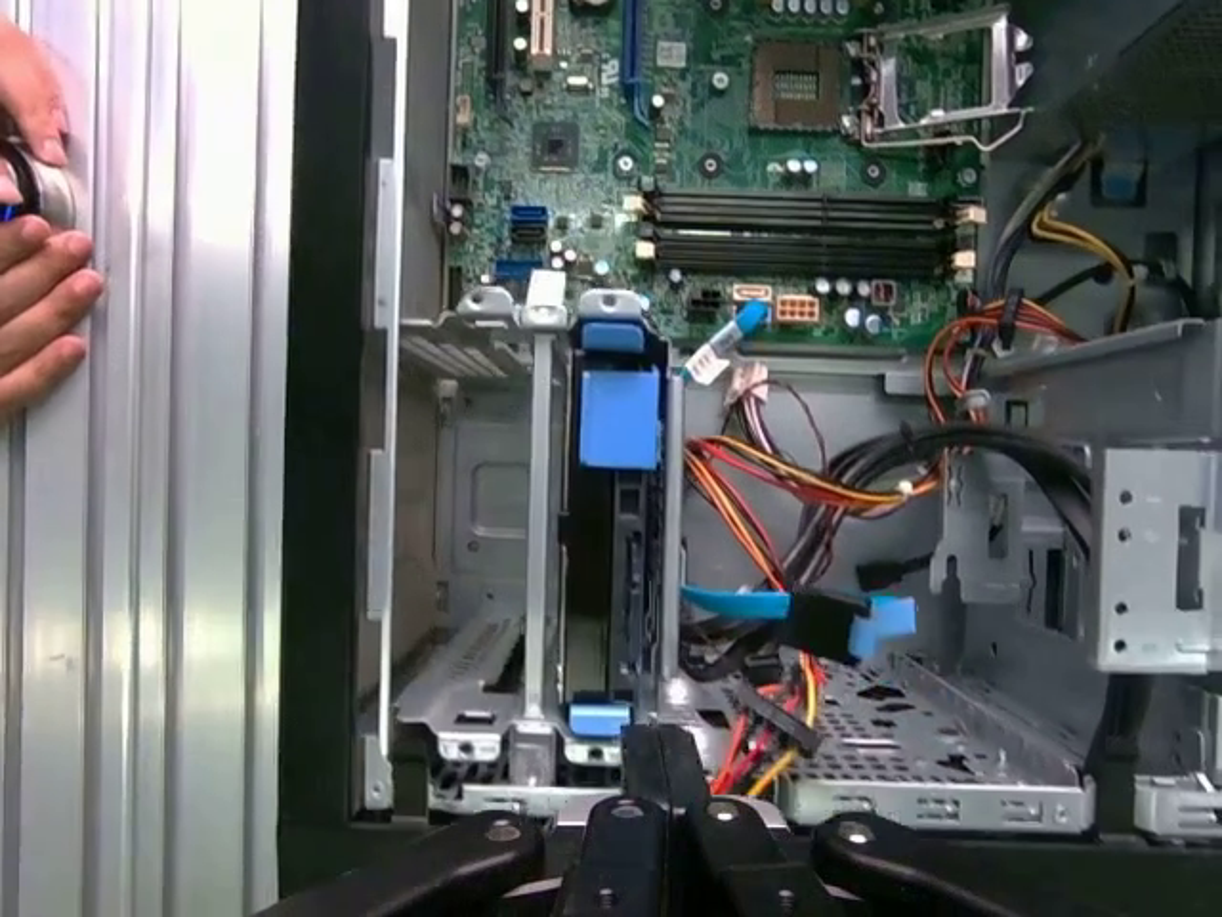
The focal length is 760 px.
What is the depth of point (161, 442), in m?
0.368
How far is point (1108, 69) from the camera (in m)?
0.275
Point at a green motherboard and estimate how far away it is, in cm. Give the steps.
Location: (655, 148)
Endpoints: (451, 173), (980, 173)
Apparent size = 980 - 451 = 529 px
Real size ~ 24.2 cm
Depth = focal length * real size / apparent size = 760 * 24.2 / 529 = 34.8 cm
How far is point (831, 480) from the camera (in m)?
0.290
